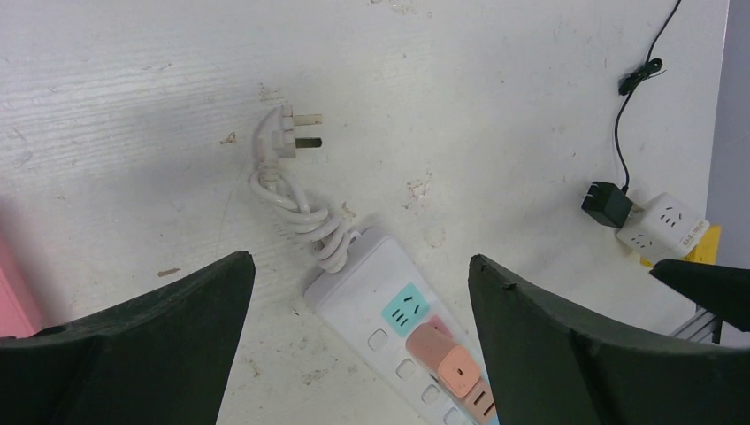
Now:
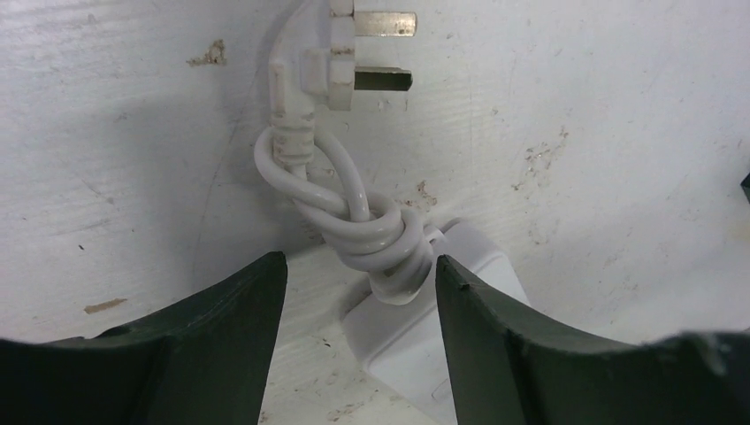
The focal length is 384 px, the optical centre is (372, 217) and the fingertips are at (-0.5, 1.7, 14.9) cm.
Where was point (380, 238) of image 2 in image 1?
[315, 223]
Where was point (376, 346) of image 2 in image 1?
[320, 299]
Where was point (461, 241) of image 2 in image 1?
[371, 237]
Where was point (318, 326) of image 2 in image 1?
[290, 298]
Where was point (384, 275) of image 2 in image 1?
[322, 248]
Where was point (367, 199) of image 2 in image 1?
[308, 202]
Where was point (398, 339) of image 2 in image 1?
[334, 292]
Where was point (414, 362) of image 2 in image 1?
[349, 311]
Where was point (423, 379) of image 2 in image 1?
[358, 326]
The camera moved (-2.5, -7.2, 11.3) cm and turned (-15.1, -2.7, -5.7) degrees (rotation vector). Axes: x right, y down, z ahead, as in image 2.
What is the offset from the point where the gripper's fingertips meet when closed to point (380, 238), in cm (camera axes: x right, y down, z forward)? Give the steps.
Same point in image 1: (315, 223)
Lens distortion: small
With the camera's turn undone = (315, 223) rotated by (15.1, 2.7, 5.7) degrees = (337, 115)
Disparity in y = 115 - 238 = -123 px
Pixels from centre = 115 - 217 = -102 px
Depth = (focal length * move down - pixels from centre * move ahead) / disparity = (384 * (-7.2) - (-102) * 11.3) / (-123) = (-2764.8 - (-1152.6)) / (-123) = -1612.2 / (-123) = 13.1 cm
Right of the camera = (x - centre x) * depth / focal length = (380 - 372) * 13.1 / 384 = 0.3 cm
Down from the camera = (y - centre y) * depth / focal length = (238 - 217) * 13.1 / 384 = 0.7 cm
Offset = (right, down, depth) - fingertips = (0.3, 0.7, 13.1) - (-0.5, 1.7, 14.9) = (0.8, -1.0, -1.8) cm
If I closed now, would that point be between the fingertips? no
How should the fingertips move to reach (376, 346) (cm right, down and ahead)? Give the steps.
Same point in image 1: (320, 299)
Lens distortion: small
With the camera's turn undone = (320, 299) rotated by (15.1, 2.7, 5.7) degrees = (337, 192)
Disparity in y = 192 - 346 = -154 px
Pixels from centre = 192 - 217 = -25 px
Depth = (focal length * move down - pixels from centre * move ahead) / disparity = (384 * (-7.2) - (-25) * 11.3) / (-154) = (-2764.8 - (-282.5)) / (-154) = -2482.3 / (-154) = 16.1 cm
Right of the camera = (x - centre x) * depth / focal length = (376 - 372) * 16.1 / 384 = 0.2 cm
Down from the camera = (y - centre y) * depth / focal length = (346 - 217) * 16.1 / 384 = 5.4 cm
Offset = (right, down, depth) - fingertips = (0.2, 5.4, 16.1) - (-0.5, 1.7, 14.9) = (0.7, 3.7, 1.2) cm
If I closed now, would that point be between the fingertips? no
